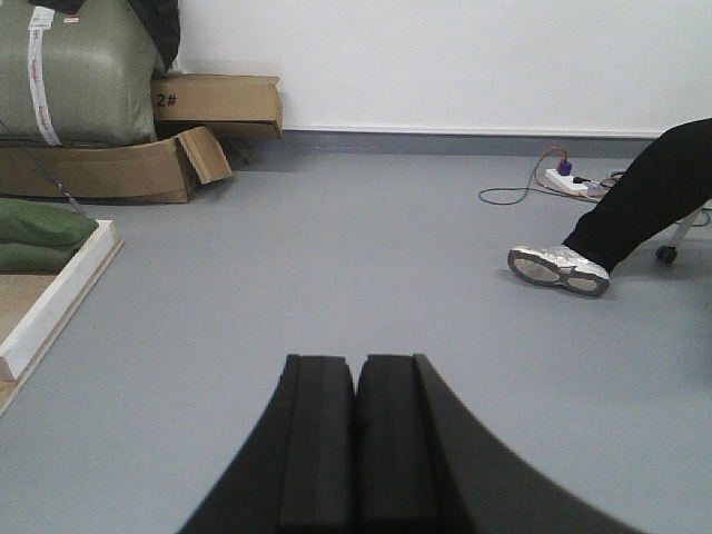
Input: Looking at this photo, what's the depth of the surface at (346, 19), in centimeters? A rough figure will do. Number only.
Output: 229
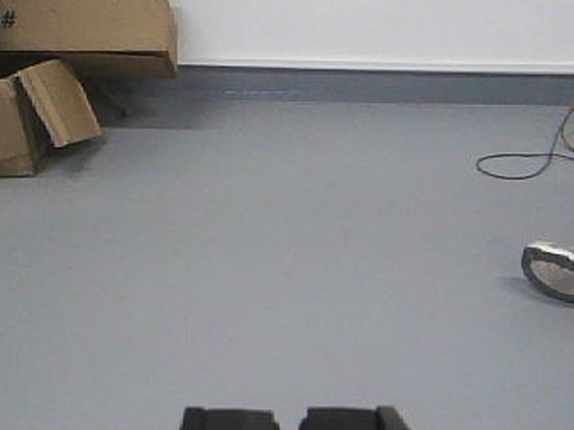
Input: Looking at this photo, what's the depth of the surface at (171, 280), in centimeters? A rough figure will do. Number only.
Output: 175
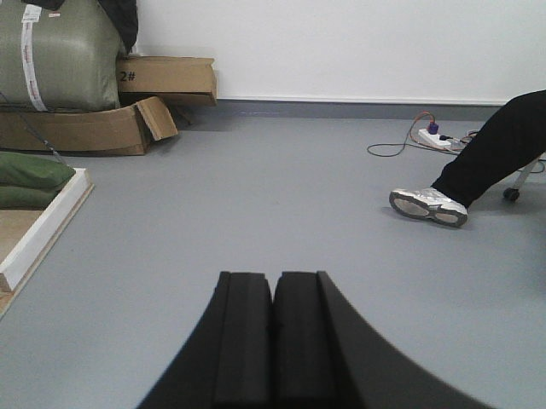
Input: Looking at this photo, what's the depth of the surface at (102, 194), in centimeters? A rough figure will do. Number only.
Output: 182
